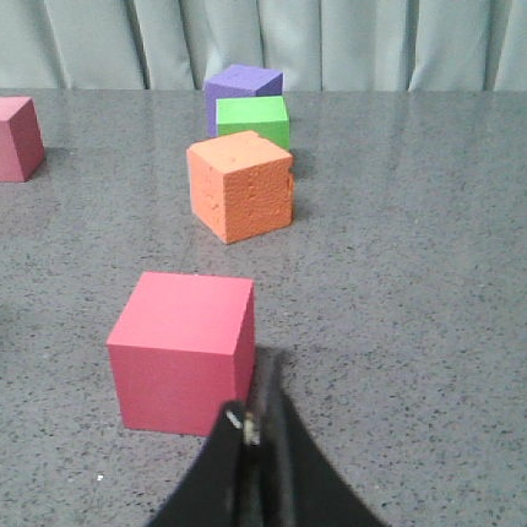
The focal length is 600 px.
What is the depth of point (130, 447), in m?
0.309
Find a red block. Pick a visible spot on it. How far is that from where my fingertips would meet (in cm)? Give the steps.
Where the fingertips would meet: pixel (261, 445), depth ≈ 11.7 cm
Red block: pixel (180, 343), depth ≈ 28.3 cm
Forward = object depth - fingertip depth = 28.3 - 11.7 = 16.6 cm
Right of the fingertips ≈ -3.4 cm
Down from the fingertips ≈ -0.2 cm
Distance = sqrt(forward^2 + right^2 + down^2) = sqrt(16.6^2 + (-3.4)^2 + (-0.2)^2) = 16.9 cm
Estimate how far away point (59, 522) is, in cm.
27.6
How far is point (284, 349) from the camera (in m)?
0.366
